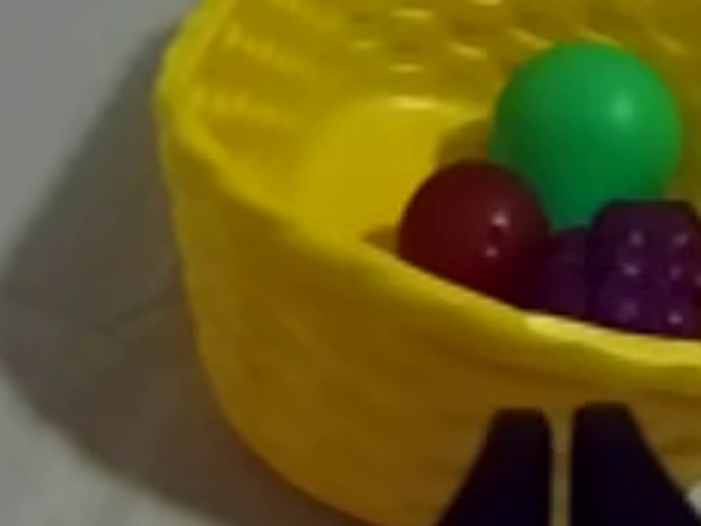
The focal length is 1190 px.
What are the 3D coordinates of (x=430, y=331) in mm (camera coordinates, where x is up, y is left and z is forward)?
(-14, -16, 237)

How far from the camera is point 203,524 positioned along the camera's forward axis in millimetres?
310

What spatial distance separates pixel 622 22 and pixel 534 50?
3.4 centimetres

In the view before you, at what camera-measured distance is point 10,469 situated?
12.35 inches

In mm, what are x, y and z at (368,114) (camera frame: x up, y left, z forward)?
(54, -7, 429)

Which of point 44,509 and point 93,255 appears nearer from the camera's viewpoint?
point 44,509

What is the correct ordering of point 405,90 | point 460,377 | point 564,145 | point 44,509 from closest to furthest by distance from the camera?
point 460,377 < point 44,509 < point 564,145 < point 405,90

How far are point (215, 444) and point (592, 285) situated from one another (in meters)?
0.113

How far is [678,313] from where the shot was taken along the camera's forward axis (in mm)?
305

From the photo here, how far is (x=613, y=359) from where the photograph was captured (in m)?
0.232

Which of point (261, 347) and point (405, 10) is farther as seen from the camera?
point (405, 10)

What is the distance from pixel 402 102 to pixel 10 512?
0.699ft

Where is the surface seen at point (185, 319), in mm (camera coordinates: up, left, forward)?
(-18, 51, 362)

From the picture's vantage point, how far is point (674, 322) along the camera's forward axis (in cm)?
30.5

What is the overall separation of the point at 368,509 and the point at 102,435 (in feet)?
0.259

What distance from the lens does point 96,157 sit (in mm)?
411

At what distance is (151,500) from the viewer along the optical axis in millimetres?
314

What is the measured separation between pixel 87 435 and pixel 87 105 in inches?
5.90

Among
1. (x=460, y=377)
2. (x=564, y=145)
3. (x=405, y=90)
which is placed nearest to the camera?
(x=460, y=377)

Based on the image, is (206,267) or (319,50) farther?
(319,50)

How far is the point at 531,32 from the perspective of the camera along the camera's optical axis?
0.423 meters

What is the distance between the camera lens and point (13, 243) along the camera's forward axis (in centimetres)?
37.5

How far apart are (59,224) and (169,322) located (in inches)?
2.21
